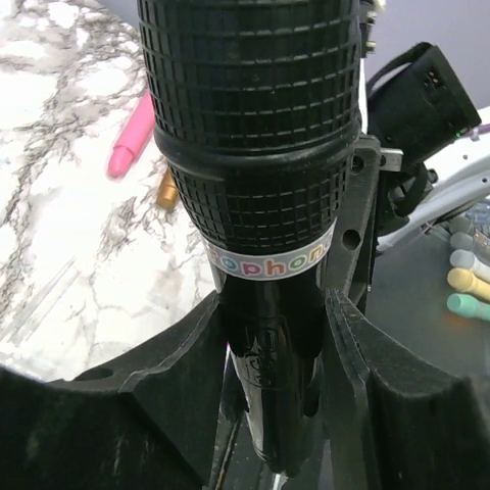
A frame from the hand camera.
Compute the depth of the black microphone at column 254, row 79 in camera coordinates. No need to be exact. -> approximately 3 in
